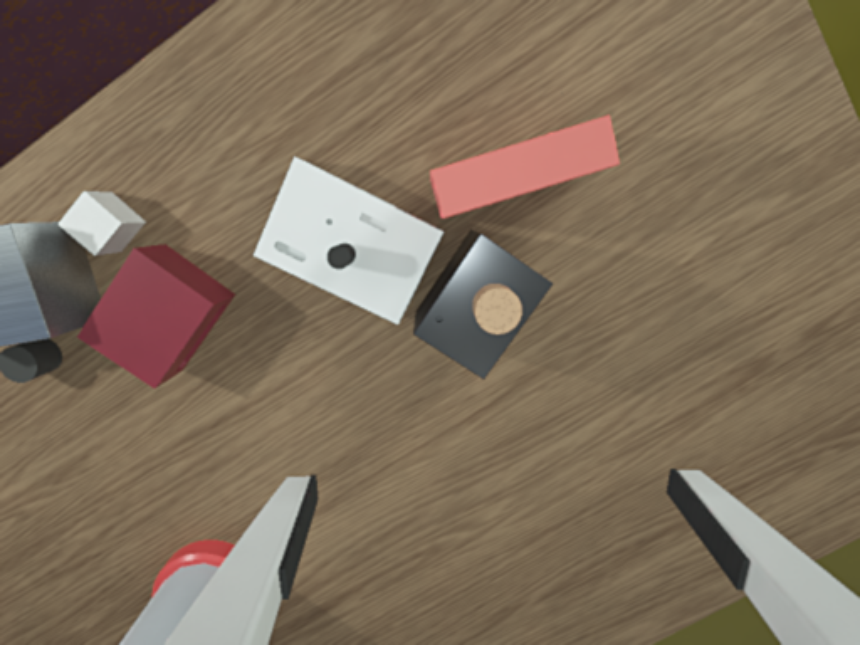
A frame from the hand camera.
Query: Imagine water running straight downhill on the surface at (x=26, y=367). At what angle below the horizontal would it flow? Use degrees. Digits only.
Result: 1
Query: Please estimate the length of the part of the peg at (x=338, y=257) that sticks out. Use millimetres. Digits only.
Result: 25
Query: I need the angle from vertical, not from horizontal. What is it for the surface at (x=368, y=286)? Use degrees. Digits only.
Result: 90
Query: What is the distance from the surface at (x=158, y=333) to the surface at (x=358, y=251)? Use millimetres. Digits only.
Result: 147
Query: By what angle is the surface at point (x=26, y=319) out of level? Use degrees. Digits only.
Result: 0
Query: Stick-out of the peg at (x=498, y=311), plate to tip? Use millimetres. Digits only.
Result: 18
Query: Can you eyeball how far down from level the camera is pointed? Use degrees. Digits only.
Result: 77
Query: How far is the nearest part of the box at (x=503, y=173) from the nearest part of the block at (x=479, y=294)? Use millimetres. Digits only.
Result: 15
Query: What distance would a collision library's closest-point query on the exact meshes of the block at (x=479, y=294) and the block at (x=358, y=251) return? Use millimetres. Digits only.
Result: 9
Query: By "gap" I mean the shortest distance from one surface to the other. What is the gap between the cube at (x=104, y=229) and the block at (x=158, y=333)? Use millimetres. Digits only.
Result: 20
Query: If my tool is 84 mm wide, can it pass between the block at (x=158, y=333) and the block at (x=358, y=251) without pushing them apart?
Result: No
